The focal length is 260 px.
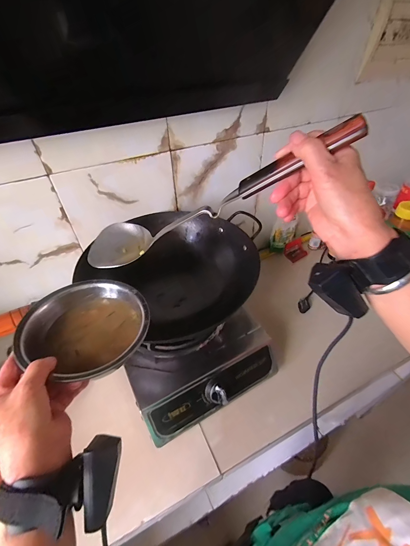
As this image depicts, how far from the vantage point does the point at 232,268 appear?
531mm

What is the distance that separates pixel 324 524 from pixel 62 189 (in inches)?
24.84

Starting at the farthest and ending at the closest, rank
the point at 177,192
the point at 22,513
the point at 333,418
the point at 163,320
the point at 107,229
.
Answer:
1. the point at 333,418
2. the point at 177,192
3. the point at 163,320
4. the point at 107,229
5. the point at 22,513

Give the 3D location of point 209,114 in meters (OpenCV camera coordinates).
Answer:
(0.009, -0.343, 0.563)

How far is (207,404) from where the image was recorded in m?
0.50

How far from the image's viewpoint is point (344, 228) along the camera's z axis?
248 mm

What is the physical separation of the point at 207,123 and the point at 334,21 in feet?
1.52

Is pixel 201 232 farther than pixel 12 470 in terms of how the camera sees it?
Yes

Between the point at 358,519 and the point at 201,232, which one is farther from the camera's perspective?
the point at 201,232

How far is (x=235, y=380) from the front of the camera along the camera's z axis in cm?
51.9

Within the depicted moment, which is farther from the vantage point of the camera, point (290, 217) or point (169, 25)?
point (169, 25)

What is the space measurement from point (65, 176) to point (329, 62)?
767 mm

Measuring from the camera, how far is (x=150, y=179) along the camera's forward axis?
0.59 m

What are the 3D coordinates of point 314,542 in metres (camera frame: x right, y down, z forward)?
(0.096, 0.237, 0.228)

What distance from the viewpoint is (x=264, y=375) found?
21.35 inches

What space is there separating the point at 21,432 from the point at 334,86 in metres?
1.00

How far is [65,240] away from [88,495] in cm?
49.9

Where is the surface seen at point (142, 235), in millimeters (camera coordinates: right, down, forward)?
(-102, -62, 427)

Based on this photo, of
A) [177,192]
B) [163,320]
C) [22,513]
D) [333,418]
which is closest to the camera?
[22,513]

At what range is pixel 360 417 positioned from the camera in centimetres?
118.3

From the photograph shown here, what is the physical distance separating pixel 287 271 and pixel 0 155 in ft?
2.57

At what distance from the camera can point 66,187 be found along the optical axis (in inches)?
20.59

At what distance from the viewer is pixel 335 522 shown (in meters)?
0.23
